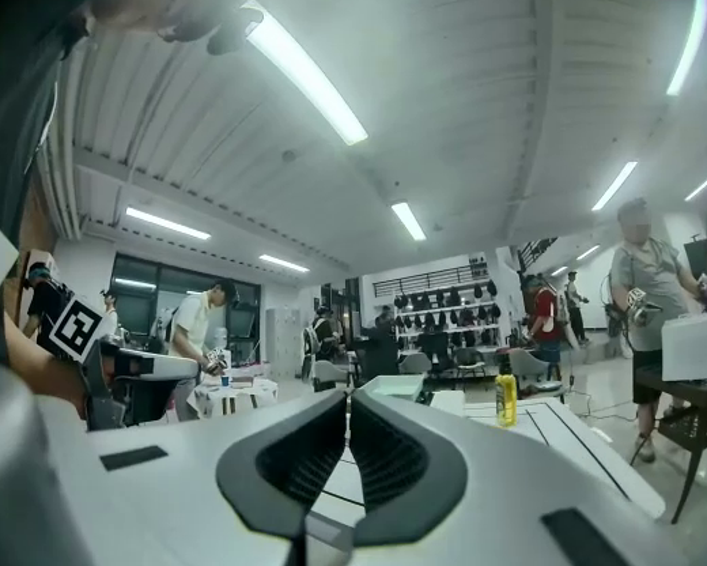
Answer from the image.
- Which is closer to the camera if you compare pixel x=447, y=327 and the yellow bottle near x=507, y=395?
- the yellow bottle near x=507, y=395
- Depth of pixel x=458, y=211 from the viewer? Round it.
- ~3.0 m
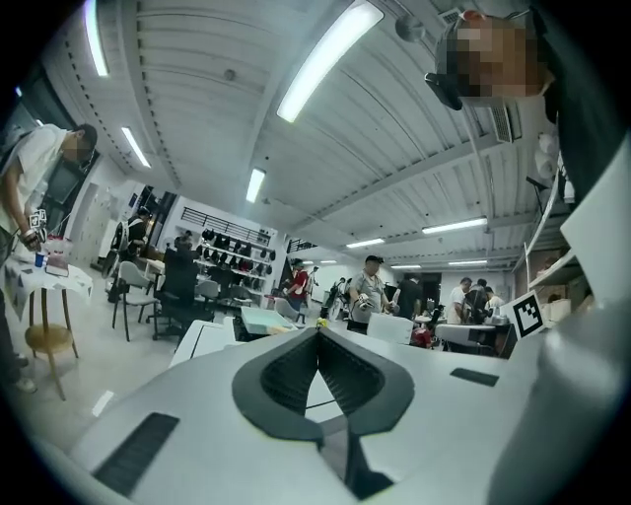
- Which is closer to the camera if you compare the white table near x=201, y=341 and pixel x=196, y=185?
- the white table near x=201, y=341
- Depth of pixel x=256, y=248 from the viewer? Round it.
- ~3.7 m
